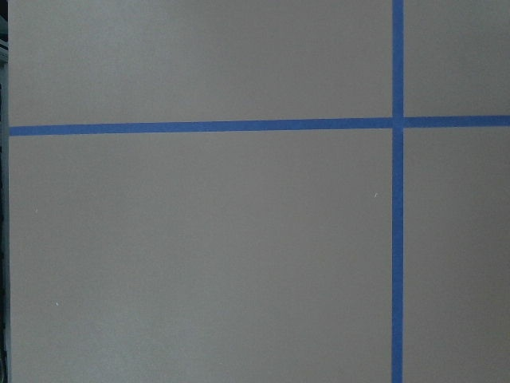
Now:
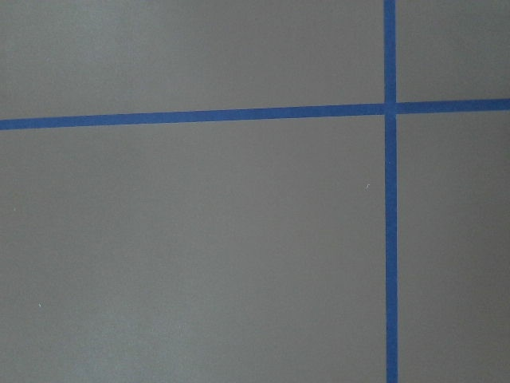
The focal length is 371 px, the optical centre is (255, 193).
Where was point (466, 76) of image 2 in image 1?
[470, 93]
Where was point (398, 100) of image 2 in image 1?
[405, 115]
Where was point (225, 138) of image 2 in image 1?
[239, 147]
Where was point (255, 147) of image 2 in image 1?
[268, 156]
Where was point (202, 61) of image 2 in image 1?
[220, 74]
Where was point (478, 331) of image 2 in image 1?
[481, 338]
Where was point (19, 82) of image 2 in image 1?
[46, 91]
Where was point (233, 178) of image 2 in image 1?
[246, 185]
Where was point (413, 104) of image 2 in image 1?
[419, 118]
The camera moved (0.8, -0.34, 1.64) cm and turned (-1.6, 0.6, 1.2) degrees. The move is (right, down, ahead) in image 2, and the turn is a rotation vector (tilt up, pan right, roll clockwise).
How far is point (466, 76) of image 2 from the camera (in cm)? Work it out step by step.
Same point in image 1: (470, 93)
Lens distortion: small
Without the rotation = (470, 93) rotated by (1.6, -0.6, -1.2) degrees = (464, 78)
Disparity in x = 464 - 466 = -2 px, too small to triangulate
Estimated depth: about 31.5 cm
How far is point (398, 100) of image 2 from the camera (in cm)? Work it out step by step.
Same point in image 1: (405, 115)
Lens distortion: small
Without the rotation = (405, 115) rotated by (1.6, -0.6, -1.2) degrees = (400, 101)
Disparity in x = 400 - 398 = 2 px, too small to triangulate
Estimated depth: about 32.2 cm
